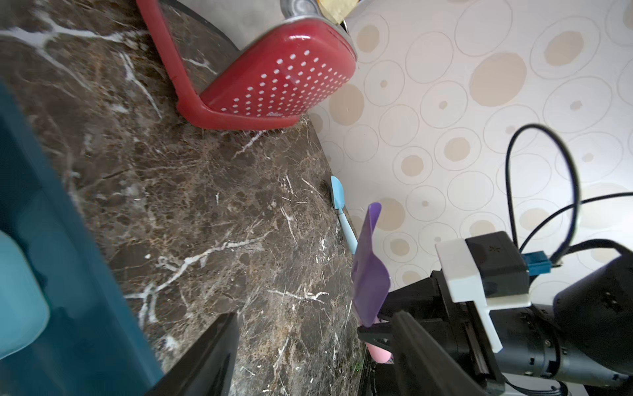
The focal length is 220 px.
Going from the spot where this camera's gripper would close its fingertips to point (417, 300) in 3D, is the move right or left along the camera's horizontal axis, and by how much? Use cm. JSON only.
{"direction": "right", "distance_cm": 9.9}

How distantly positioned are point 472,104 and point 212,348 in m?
0.68

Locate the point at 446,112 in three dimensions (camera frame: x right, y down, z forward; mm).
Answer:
(339, -206, 567)

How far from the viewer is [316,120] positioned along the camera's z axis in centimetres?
69.5

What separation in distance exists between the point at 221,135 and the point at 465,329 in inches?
13.91

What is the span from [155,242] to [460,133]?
2.191 ft

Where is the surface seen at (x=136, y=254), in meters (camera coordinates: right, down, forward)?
(-0.160, 0.048, 0.200)

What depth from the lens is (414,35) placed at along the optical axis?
0.54 meters

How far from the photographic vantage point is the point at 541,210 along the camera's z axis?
0.56 m

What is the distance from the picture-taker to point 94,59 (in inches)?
8.47

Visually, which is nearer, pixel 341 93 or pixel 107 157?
pixel 107 157

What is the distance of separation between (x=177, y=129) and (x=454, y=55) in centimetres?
61.3

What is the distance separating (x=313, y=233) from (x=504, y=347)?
0.33m

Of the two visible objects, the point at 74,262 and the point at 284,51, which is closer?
the point at 74,262

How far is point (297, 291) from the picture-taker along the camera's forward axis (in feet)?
1.22

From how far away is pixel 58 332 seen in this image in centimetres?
14.0

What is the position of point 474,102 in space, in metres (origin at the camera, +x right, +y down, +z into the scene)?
(0.393, -0.218, 0.541)

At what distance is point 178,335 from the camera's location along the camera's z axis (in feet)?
0.69

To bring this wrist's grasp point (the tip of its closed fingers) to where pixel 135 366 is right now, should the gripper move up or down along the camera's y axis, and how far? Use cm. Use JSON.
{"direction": "down", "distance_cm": 4.3}

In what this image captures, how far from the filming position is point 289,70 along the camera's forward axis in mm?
256

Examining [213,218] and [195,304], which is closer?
[195,304]

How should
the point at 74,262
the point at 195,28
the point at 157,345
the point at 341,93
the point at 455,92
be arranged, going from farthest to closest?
the point at 341,93 → the point at 455,92 → the point at 195,28 → the point at 157,345 → the point at 74,262

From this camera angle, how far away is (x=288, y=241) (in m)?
0.39

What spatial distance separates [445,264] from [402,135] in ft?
1.74

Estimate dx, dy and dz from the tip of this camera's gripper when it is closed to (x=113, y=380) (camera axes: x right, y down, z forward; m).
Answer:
(-0.127, 0.058, 0.045)

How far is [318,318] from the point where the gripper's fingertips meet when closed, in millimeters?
342

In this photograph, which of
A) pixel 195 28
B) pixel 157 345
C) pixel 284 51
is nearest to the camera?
pixel 157 345
